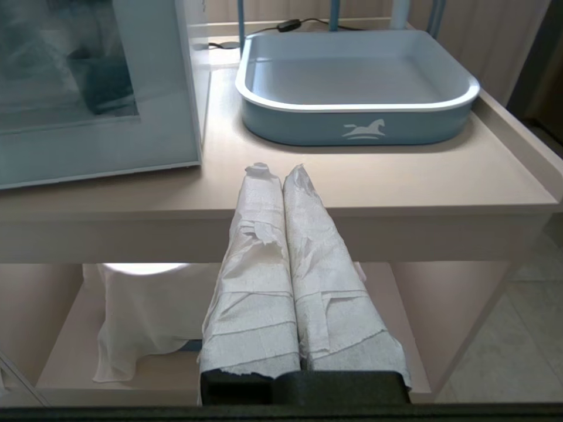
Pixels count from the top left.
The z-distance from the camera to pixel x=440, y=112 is 52 centimetres.
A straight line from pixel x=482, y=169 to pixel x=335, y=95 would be 27 centimetres long.
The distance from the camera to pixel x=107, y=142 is 44 centimetres.
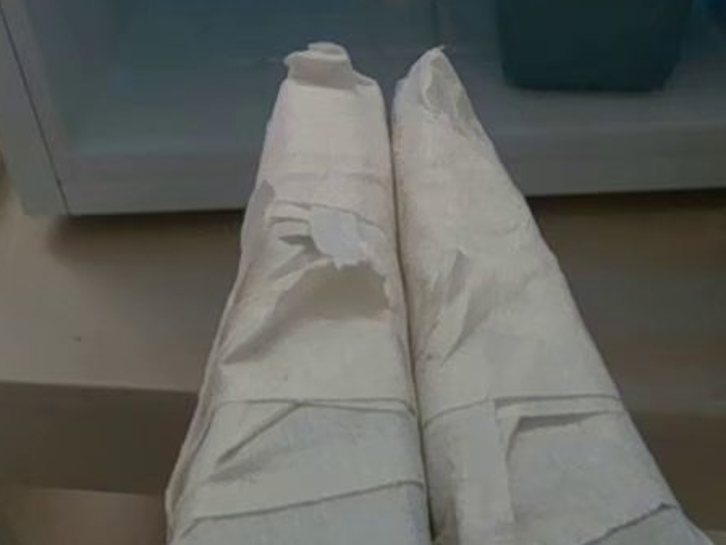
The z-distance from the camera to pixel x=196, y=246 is 50 centimetres.
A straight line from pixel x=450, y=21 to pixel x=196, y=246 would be 17 centimetres long.
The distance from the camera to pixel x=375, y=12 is 53 centimetres.
